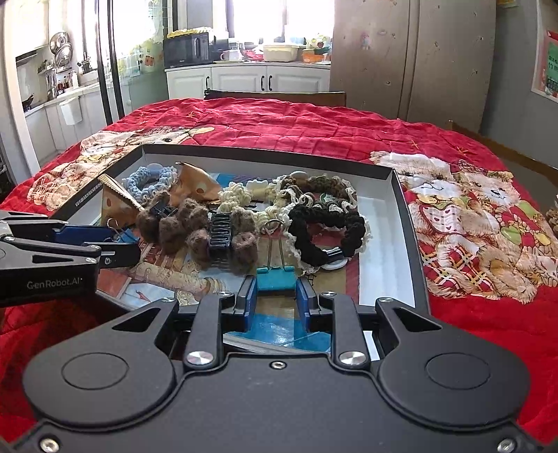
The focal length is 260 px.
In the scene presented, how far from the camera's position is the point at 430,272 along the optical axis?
0.634 feet

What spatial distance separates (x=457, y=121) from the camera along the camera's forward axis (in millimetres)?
1107

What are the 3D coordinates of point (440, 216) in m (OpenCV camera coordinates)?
(0.184, -0.003, 0.251)

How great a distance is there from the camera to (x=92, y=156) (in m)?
0.391

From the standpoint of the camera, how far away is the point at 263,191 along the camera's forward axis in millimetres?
250

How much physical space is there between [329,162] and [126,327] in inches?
9.75

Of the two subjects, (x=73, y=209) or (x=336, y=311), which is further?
(x=73, y=209)

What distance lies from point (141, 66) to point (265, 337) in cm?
234.9

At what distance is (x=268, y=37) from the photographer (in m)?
1.824

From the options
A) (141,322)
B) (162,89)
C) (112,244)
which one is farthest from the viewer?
(162,89)

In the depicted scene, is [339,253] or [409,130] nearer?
[339,253]

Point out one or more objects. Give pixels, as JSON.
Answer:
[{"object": "blue clip", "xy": [122, 233]}]

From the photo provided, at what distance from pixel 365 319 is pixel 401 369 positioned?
0.036 metres

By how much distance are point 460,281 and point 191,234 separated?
221 millimetres

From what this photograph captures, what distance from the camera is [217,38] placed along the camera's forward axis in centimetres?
166.5

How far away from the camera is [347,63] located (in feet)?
3.759

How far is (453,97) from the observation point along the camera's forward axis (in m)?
1.043

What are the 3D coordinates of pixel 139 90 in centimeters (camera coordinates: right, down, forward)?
(-114.4, -106.8, 174.3)
